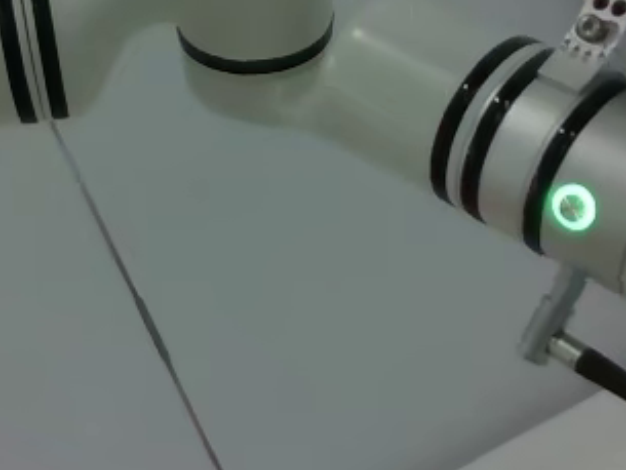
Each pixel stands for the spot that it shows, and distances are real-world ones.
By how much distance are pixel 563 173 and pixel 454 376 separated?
49.5 centimetres

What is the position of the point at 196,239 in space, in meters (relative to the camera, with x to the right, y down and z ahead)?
(-0.083, 0.003, 0.874)

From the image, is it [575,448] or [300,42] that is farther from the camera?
[575,448]

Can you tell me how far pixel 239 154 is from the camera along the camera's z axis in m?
0.886

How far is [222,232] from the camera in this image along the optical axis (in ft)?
2.884

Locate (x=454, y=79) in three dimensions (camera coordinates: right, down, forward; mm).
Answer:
(51, -56, 456)

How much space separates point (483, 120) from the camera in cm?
44.6

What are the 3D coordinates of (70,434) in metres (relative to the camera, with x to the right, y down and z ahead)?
(-0.166, 0.137, 0.840)

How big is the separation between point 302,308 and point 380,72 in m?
0.438

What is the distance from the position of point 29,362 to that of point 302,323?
0.637ft

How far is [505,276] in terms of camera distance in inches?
36.55

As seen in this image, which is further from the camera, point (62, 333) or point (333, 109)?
point (62, 333)

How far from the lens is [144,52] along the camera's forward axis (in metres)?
0.874

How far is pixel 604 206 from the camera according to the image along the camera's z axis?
42.6cm

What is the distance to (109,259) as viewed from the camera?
0.857 m

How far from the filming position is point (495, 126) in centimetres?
44.5

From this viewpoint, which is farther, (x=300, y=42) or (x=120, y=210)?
(x=120, y=210)

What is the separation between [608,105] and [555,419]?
51.4 cm

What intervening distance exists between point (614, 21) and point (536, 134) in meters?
0.050

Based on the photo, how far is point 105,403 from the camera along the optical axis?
0.848 metres

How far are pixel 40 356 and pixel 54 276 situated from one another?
5.6cm
